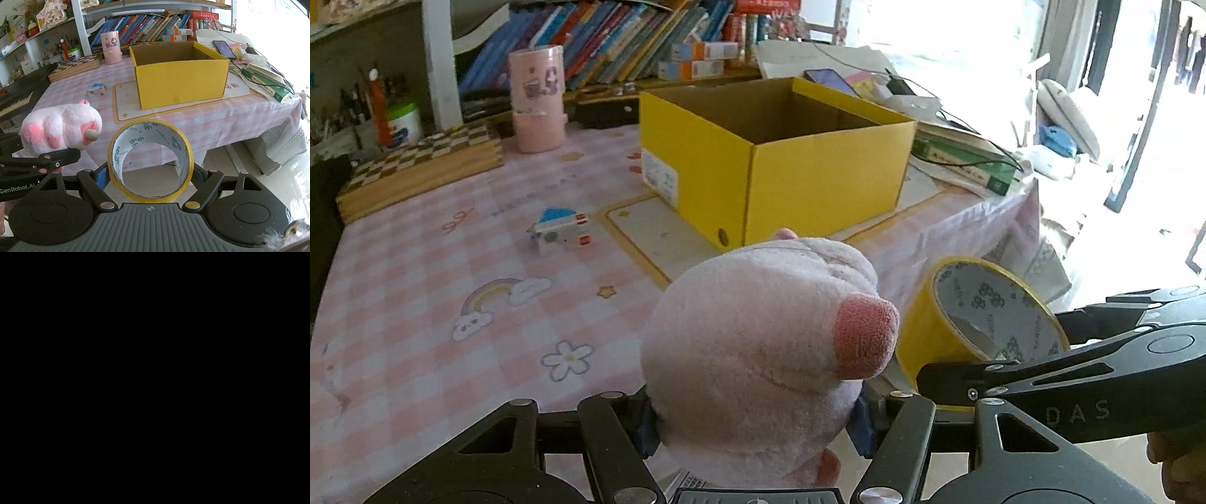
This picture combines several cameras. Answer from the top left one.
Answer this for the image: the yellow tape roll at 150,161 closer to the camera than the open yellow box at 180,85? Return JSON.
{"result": false}

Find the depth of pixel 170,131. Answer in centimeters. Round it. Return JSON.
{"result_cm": 14}

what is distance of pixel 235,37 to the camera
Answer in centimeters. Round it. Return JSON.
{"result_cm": 59}

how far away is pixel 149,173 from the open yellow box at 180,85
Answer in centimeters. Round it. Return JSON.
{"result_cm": 84}

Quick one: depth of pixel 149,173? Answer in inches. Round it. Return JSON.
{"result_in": 41}

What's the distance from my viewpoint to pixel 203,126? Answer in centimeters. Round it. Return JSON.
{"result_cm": 37}

